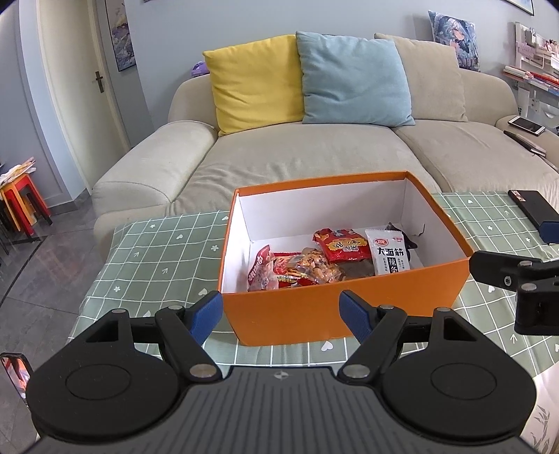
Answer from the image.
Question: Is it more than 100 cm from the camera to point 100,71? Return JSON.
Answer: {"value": true}

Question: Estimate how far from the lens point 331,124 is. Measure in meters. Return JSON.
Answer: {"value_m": 0.922}

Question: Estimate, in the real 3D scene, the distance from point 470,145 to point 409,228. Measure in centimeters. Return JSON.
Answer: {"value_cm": 61.0}

